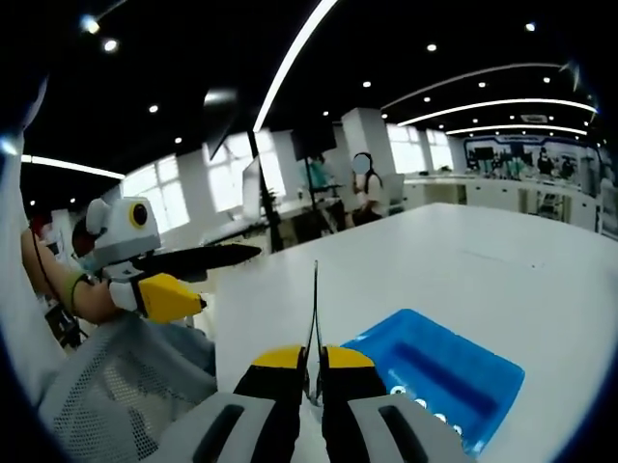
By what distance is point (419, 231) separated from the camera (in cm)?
62.0

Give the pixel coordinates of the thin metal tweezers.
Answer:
(315, 305)

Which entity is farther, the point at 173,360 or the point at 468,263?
the point at 468,263

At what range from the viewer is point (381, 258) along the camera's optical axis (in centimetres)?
48.8

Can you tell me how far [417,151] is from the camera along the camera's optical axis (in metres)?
4.717

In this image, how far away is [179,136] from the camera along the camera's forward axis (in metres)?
2.871

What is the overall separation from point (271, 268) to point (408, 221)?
1.852ft

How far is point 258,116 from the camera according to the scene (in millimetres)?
3036

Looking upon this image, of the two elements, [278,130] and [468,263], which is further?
[278,130]

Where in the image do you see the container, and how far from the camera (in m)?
(438, 370), 0.158 m

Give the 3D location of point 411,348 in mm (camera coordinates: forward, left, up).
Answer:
(199, -118, -121)

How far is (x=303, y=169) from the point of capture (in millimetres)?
1939

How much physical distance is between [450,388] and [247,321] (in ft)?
1.097

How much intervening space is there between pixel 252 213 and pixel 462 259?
0.752m

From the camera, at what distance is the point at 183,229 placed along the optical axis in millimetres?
3554

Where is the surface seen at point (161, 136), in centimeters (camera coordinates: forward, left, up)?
(257.2, 275.7, 202.7)

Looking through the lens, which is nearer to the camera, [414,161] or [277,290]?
[277,290]

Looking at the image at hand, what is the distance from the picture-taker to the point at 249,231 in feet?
2.275

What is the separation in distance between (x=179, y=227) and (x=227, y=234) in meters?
3.725
